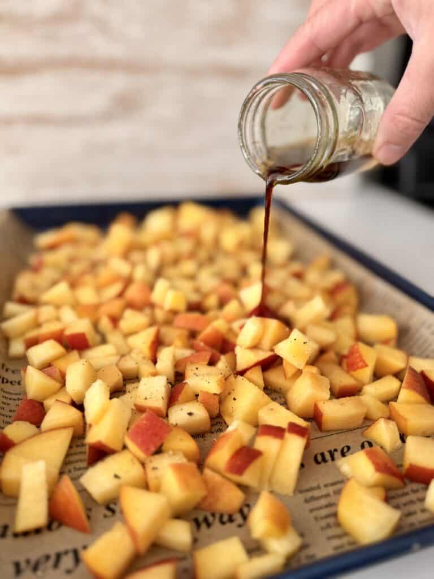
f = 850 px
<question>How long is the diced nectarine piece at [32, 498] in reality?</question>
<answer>close to 0.028 meters</answer>
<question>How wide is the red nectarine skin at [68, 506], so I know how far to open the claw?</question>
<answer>Around 0.014 meters, I'd say.</answer>
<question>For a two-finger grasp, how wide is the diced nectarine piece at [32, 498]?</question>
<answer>Close to 0.012 meters.</answer>
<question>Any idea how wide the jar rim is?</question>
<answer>Probably around 0.054 meters.</answer>
